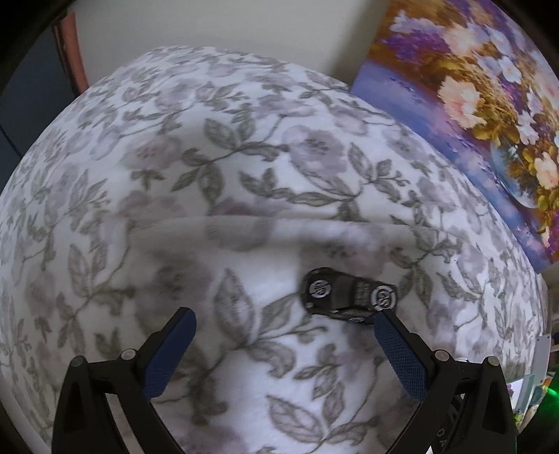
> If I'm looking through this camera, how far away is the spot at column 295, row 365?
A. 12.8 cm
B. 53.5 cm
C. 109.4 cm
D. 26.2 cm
A
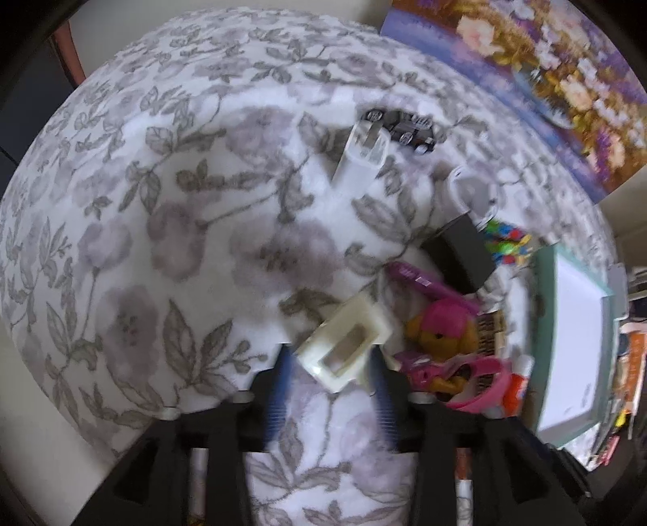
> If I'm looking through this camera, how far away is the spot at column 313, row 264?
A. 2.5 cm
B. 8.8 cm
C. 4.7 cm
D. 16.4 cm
D
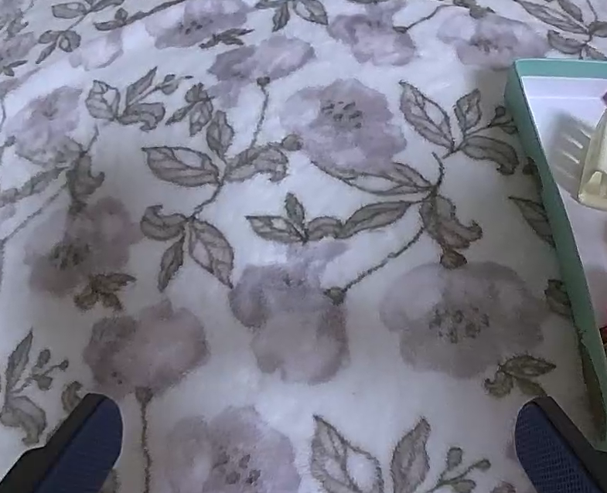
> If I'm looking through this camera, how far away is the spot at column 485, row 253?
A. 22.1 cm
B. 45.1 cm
A
